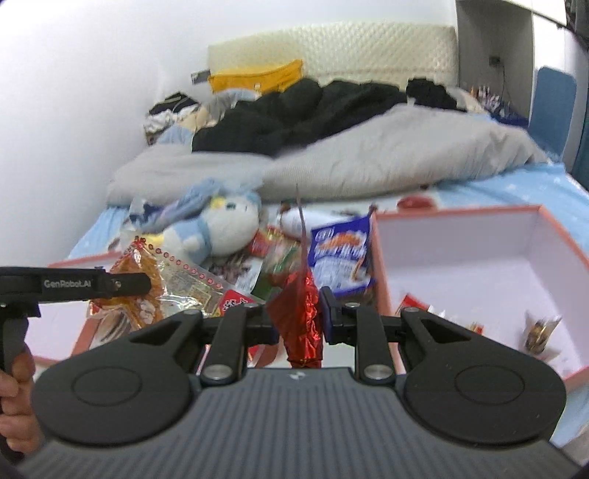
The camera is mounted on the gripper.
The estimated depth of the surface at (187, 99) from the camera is 1.824 m.
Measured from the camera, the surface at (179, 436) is 0.035 m away.
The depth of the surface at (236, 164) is 0.738 m.
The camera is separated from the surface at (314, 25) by 1.489 m.
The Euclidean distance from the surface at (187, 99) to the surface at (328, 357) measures 2.100 m.
